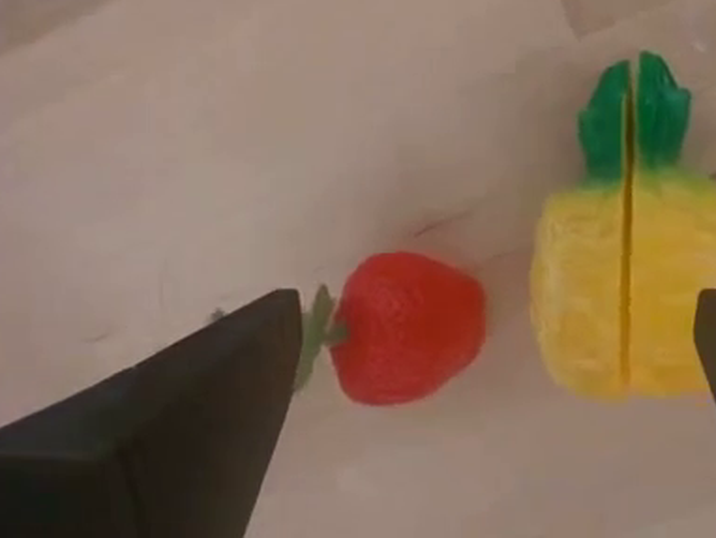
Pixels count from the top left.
How wide must the gripper open to fit around the red strawberry at (405, 327)?
[1] 40 mm [2] 21 mm [3] 11 mm [4] 5 mm
[1]
Which is the more faraway one, the yellow split pineapple at (634, 287) or the red strawberry at (405, 327)?
[1] the yellow split pineapple [2] the red strawberry
[2]
